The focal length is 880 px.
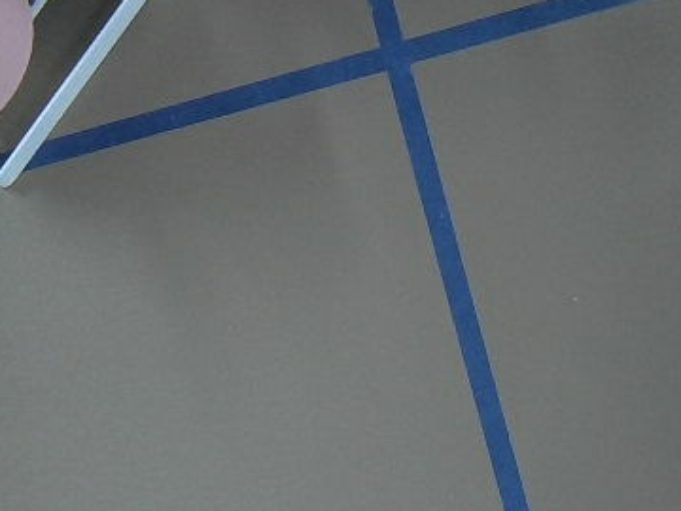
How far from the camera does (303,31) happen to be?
365mm

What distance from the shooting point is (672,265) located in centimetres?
35.1

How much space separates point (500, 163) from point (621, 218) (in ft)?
0.176

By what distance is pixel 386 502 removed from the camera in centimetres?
35.8

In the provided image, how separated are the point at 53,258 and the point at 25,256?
1.2 centimetres

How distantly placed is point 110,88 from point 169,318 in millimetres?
98

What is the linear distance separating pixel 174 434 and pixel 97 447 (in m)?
0.033

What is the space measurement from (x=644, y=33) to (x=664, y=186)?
6.2 cm

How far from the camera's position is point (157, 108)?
1.211 ft

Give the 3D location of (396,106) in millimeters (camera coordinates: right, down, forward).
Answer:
(23, -60, 361)

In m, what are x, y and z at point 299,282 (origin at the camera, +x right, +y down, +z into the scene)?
(-0.017, 0.011, 0.363)

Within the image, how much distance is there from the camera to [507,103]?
0.358m

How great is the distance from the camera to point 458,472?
1.167ft

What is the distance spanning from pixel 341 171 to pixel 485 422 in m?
0.119

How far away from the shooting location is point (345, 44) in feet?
1.192

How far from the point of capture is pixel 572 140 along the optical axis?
1.165 feet

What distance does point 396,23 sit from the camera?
1.187ft

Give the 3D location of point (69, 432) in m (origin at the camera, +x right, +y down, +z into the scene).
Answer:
(-0.113, 0.074, 0.369)
